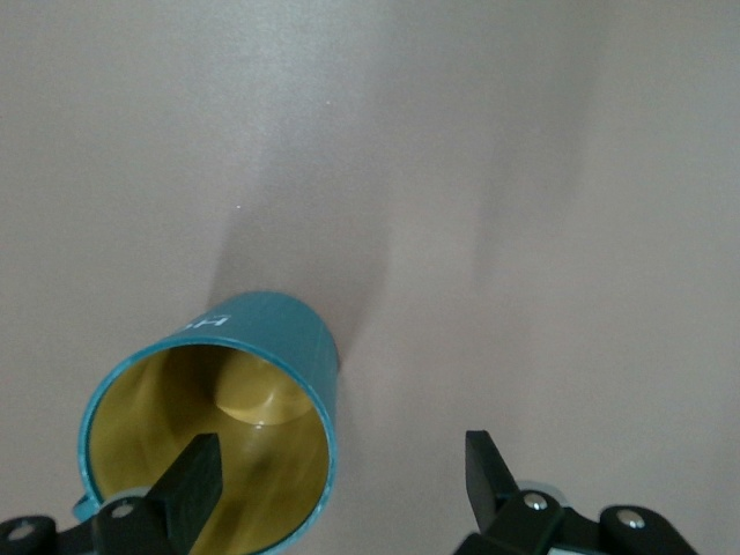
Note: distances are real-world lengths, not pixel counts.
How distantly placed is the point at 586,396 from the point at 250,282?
0.18 metres

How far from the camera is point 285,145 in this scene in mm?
208

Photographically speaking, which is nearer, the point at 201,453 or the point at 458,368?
the point at 201,453

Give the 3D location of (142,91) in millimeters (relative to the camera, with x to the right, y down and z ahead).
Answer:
(-105, -85, 201)

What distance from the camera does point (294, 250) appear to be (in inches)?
8.51

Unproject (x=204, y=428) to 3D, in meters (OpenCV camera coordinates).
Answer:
(-0.077, 0.068, 0.202)

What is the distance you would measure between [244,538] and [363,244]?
0.428 ft

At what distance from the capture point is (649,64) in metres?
0.21

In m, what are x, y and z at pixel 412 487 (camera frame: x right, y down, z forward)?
(0.021, 0.112, 0.239)

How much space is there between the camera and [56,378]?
21.9 cm

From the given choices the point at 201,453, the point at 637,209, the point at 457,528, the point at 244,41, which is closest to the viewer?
the point at 201,453

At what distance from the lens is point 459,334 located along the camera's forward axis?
22.8 cm

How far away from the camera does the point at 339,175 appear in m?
0.21

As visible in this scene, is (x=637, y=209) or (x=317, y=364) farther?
(x=637, y=209)

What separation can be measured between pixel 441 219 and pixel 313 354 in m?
0.09

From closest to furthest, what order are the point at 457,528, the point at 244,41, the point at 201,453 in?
the point at 201,453, the point at 244,41, the point at 457,528

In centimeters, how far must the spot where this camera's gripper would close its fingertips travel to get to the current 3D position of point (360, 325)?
7.1

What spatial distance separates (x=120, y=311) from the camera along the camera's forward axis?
21.6 centimetres

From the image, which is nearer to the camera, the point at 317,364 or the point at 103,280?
the point at 317,364

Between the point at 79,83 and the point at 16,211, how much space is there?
0.07 m

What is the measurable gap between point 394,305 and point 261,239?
7.2 cm

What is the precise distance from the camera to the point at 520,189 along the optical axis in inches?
8.56

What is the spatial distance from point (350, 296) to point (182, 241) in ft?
0.28

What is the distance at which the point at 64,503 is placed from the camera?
0.23m

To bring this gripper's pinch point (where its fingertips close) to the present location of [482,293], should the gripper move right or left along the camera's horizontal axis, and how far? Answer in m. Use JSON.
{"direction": "right", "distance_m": 0.066}

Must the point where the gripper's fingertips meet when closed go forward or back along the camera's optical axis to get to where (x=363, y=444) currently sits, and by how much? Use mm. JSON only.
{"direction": "forward", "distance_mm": 70}

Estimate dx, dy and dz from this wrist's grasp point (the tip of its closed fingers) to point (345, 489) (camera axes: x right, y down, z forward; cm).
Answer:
(-0.4, 5.2, 7.3)
